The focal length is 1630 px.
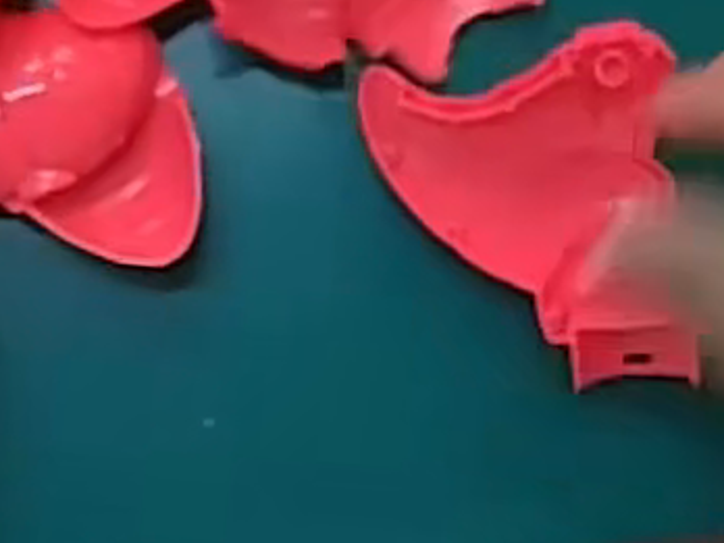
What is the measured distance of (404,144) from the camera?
31.1cm

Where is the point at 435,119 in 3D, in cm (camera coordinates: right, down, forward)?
(1.4, -2.9, 30.7)

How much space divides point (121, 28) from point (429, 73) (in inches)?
2.37

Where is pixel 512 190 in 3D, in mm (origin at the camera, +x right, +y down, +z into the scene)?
(29, -16, 313)

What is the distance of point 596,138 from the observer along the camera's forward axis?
31.5 cm

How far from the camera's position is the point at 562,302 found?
31.0 cm

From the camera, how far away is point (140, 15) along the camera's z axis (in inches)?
12.19

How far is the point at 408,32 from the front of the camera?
1.033 ft

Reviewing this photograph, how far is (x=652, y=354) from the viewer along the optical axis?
31.1cm

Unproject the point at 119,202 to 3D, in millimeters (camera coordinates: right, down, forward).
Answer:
(-46, -13, 308)

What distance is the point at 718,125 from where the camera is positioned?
273 mm

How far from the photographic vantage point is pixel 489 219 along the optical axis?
1.024ft

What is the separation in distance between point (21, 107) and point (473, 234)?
0.291 ft

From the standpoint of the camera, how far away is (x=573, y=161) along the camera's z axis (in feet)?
1.031
